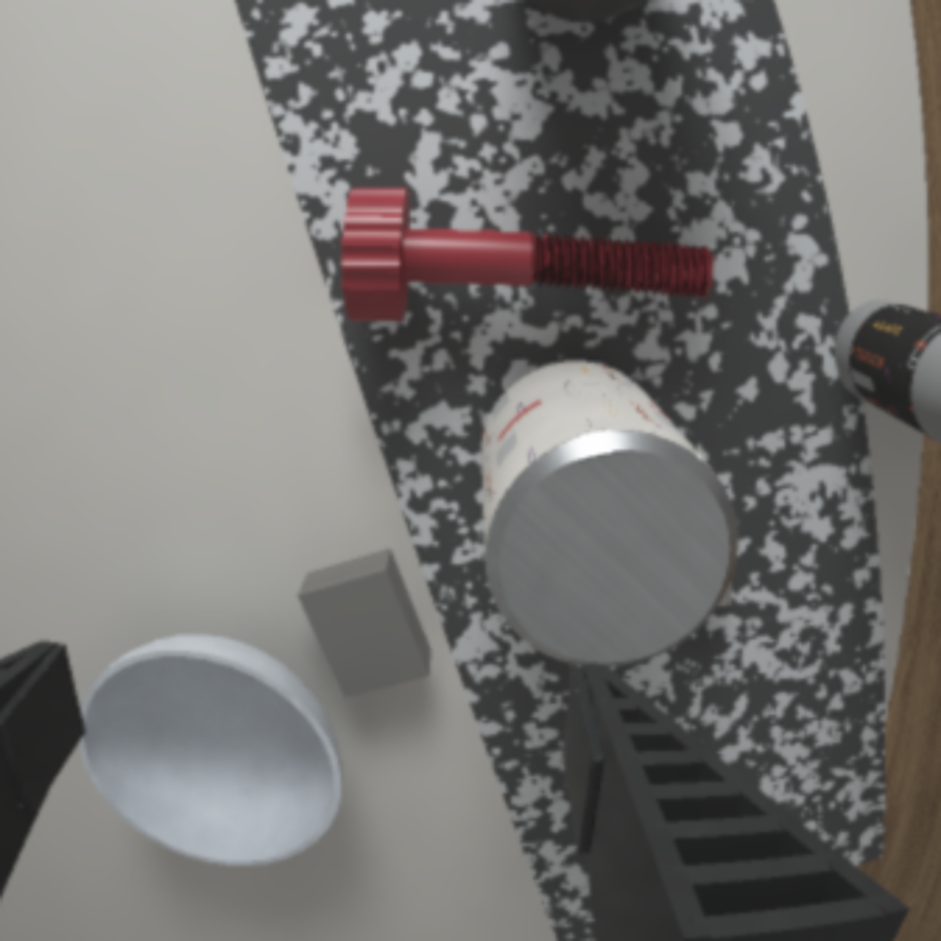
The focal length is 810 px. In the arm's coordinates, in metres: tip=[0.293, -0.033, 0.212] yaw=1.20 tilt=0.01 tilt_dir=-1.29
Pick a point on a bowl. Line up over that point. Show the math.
Bowl: pixel (213, 749)
Going straight down, the gripper lands at: (411, 389)
Offset right in the image: about -0.099 m
Offset up in the image: about -0.180 m
Image right, in the arm's axes = (cos(yaw), sin(yaw)) = (cos(1.20), sin(1.20)) = (0.362, 0.932)
Image up, in the arm's axes = (-sin(yaw), cos(yaw)) = (-0.932, 0.362)
Move = offset right * image right + offset up * image up = -0.099 * (0.362, 0.932) + (-0.180) * (-0.932, 0.362) = (0.132, -0.157) m
Target = tip + move = (0.293, -0.033) + (0.132, -0.157) = (0.425, -0.190) m
Distance to move = sqrt(0.132^2 + (-0.157)^2) = 0.205 m
Lined up before moving (within 0.02 m)? 0.205 >= 0.02, so no
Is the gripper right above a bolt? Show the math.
Bolt: pixel (492, 258)
Going straight down, the gripper lands at: (411, 389)
Offset right in the image: about 0.030 m
Offset up in the image: about 0.055 m
Image right, in the arm's axes = (cos(yaw), sin(yaw)) = (cos(1.20), sin(1.20)) = (0.362, 0.932)
Image up, in the arm's axes = (-sin(yaw), cos(yaw)) = (-0.932, 0.362)
Move = offset right * image right + offset up * image up = 0.030 * (0.362, 0.932) + 0.055 * (-0.932, 0.362) = (-0.040, 0.048) m
Target = tip + move = (0.293, -0.033) + (-0.040, 0.048) = (0.253, 0.015) m
Distance to move = sqrt((-0.040)^2 + 0.048^2) = 0.062 m
Lined up (within 0.02 m)? 0.062 >= 0.02, so no
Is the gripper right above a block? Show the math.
Block: pixel (367, 624)
Going straight down, the gripper lands at: (411, 389)
Offset right in the image: about -0.017 m
Offset up in the image: about -0.094 m
Image right, in the arm's axes = (cos(yaw), sin(yaw)) = (cos(1.20), sin(1.20)) = (0.362, 0.932)
Image up, in the arm's axes = (-sin(yaw), cos(yaw)) = (-0.932, 0.362)
Move = offset right * image right + offset up * image up = -0.017 * (0.362, 0.932) + (-0.094) * (-0.932, 0.362) = (0.081, -0.050) m
Target = tip + move = (0.293, -0.033) + (0.081, -0.050) = (0.374, -0.083) m
Distance to move = sqrt(0.081^2 + (-0.050)^2) = 0.095 m
Lined up (within 0.02 m)? 0.095 >= 0.02, so no
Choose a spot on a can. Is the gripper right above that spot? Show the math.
Can: pixel (601, 520)
Going straight down, the gripper lands at: (411, 389)
Offset right in the image: about 0.060 m
Offset up in the image: about -0.010 m
Image right, in the arm's axes = (cos(yaw), sin(yaw)) = (cos(1.20), sin(1.20)) = (0.362, 0.932)
Image up, in the arm's axes = (-sin(yaw), cos(yaw)) = (-0.932, 0.362)
Move = offset right * image right + offset up * image up = 0.060 * (0.362, 0.932) + (-0.010) * (-0.932, 0.362) = (0.031, 0.052) m
Target = tip + move = (0.293, -0.033) + (0.031, 0.052) = (0.324, 0.019) m
Distance to move = sqrt(0.031^2 + 0.052^2) = 0.061 m
Lined up (within 0.02 m)? 0.061 >= 0.02, so no
